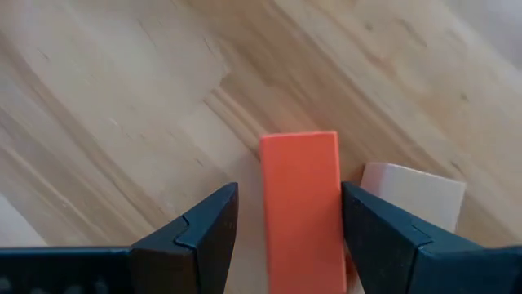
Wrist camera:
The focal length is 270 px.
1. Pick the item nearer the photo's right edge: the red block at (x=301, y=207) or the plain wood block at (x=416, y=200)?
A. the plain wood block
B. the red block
A
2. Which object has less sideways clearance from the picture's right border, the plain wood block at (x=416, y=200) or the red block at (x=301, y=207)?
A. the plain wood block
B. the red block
A
